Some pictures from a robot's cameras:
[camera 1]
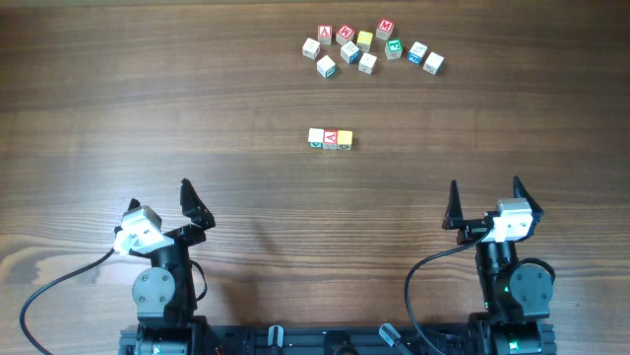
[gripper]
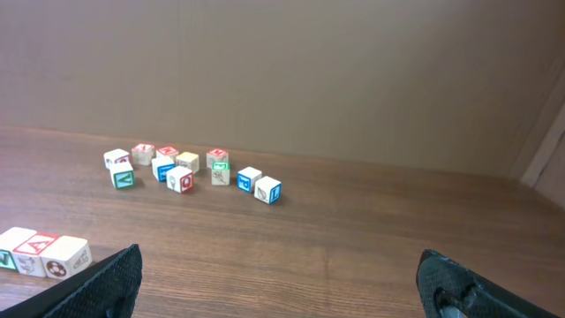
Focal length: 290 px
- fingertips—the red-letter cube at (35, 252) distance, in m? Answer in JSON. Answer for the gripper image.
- {"result_m": 0.321}
